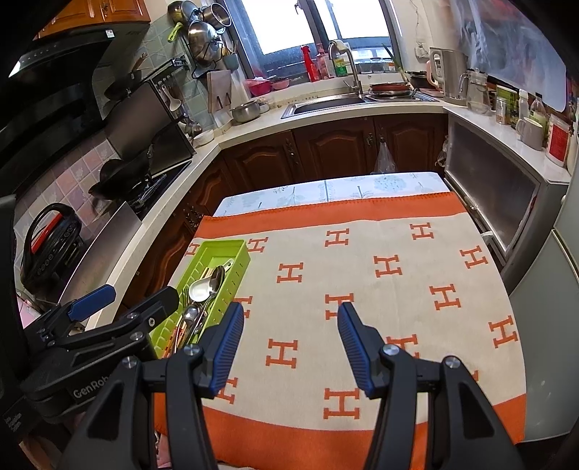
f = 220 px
Query: What is the distance between the camera and the surface at (x=428, y=105), in cm?
Result: Relative to the camera, the surface at (x=428, y=105) sits at a depth of 68.0 centimeters.
Query: How far back from the lens is the surface at (x=241, y=289), in cm?
Result: The distance between the camera and the surface at (x=241, y=289) comes out to 40.5 centimeters.
Query: Is it more than 59 centimeters from the camera to the surface at (x=456, y=248)?
Result: No.
Query: Of the surface at (x=382, y=243) and the surface at (x=383, y=391), which sits deeper in the scene?
Result: For the surface at (x=382, y=243) versus the surface at (x=383, y=391), the deeper object is the surface at (x=382, y=243).
Query: Not the pixel distance, the real one: how far is the surface at (x=135, y=362) from the surface at (x=383, y=391), in cm?
Result: Measured point to point, the surface at (x=135, y=362) and the surface at (x=383, y=391) are 9.7 centimeters apart.
Query: Which has the lower depth value, the surface at (x=135, y=362) or the surface at (x=380, y=238)?
Result: In this photo, of the surface at (x=135, y=362) and the surface at (x=380, y=238), the one closer to the camera is the surface at (x=135, y=362).
Query: How far apart are the surface at (x=380, y=238) and the surface at (x=428, y=105) in real space, point to point, in cm?
Result: Between the surface at (x=380, y=238) and the surface at (x=428, y=105), the distance is 80.3 centimeters.
